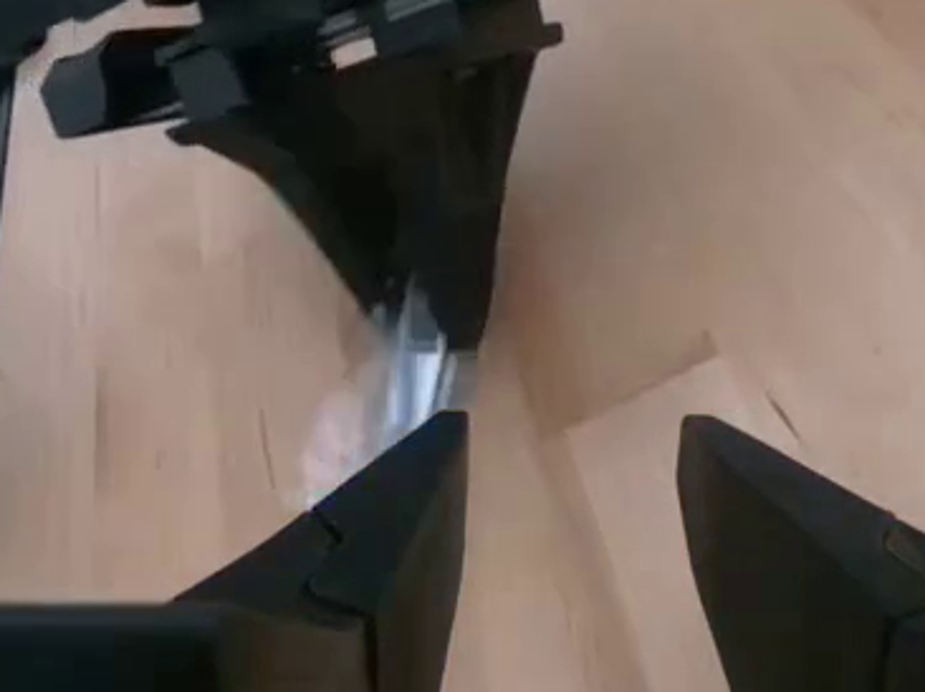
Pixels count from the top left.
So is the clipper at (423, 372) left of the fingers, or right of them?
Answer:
Left, judging by the image.
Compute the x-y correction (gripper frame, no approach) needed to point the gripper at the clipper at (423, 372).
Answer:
It's 1.3 in to the left and 1.4 in down in the gripper's frame.
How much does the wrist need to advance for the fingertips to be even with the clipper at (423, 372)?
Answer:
The clipper at (423, 372): 3.8 in.
